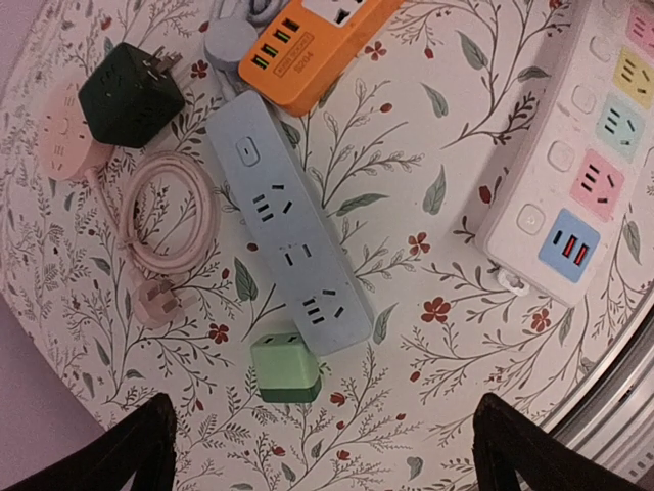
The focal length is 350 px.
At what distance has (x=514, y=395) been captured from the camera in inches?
8.35

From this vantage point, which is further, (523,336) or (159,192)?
(159,192)

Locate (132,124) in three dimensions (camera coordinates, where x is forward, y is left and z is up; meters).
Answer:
(0.215, 0.138, 0.083)

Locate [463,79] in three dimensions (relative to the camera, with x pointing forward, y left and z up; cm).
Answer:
(20.0, -9.1, 10.5)

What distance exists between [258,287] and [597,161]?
0.241 metres

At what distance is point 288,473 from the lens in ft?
0.857

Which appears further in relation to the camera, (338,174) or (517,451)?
(338,174)

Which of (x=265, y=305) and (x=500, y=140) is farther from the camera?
(x=265, y=305)

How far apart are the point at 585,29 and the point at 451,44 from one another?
0.094 metres

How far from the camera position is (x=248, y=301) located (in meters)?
0.249

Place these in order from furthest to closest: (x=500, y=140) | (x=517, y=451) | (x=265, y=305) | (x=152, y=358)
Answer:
(x=152, y=358) > (x=265, y=305) > (x=500, y=140) > (x=517, y=451)

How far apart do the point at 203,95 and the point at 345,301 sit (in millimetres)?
184

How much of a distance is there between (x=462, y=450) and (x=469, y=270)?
0.146 metres

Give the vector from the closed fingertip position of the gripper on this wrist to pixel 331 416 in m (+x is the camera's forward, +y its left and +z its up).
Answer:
(0.152, -0.006, -0.083)

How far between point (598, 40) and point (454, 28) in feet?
0.326

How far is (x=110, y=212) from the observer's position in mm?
259

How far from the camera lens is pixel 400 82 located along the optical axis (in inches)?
8.23

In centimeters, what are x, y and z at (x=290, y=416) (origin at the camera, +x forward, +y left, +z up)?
(25.3, 2.6, -14.0)

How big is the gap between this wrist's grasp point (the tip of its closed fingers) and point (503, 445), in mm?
51

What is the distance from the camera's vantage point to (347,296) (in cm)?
20.4

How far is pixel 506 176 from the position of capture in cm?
18.3

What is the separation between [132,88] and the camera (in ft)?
0.635

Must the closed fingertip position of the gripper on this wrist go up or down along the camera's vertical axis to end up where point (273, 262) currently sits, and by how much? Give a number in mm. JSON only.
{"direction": "up", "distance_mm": 39}

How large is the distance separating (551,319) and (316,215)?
17.6 centimetres

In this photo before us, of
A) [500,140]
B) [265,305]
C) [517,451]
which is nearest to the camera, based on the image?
[517,451]

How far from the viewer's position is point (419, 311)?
222 mm

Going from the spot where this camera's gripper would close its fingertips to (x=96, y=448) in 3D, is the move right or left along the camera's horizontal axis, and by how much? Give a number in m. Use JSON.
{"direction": "left", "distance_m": 0.053}
